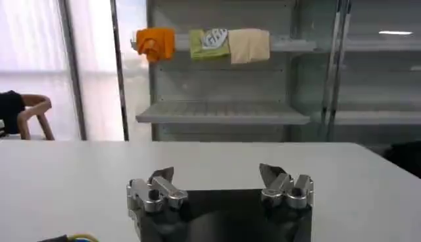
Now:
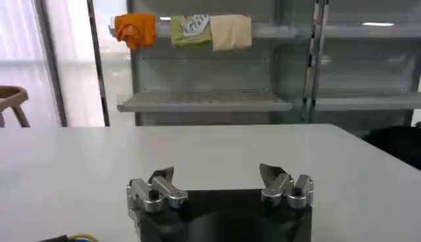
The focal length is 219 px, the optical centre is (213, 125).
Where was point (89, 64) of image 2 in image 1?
[110, 75]
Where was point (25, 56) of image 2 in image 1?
[49, 66]
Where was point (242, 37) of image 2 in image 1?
[260, 50]
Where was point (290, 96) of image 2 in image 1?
[307, 109]
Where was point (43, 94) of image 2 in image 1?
[65, 103]
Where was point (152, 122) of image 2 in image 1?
[168, 132]
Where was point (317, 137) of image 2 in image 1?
[341, 155]
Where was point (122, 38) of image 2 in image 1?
[142, 51]
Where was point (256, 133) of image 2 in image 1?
[278, 149]
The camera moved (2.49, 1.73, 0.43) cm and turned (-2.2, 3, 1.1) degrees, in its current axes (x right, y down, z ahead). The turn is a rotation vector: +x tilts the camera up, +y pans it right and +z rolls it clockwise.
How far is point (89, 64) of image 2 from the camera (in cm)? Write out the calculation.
In image 1: (110, 75)
Lens distortion: small
Without the rotation = (110, 75) rotated by (2.2, -3, -1.1) degrees = (93, 67)
Disparity in x = 93 - 89 = 4 px, too small to triangulate
Estimated depth ≈ 161.7 cm
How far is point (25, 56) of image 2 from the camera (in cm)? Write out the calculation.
In image 1: (49, 66)
Lens distortion: small
Without the rotation = (49, 66) rotated by (2.2, -3, -1.1) degrees = (27, 58)
Disparity in x = 27 - 25 = 2 px, too small to triangulate
Estimated depth ≈ 162.5 cm
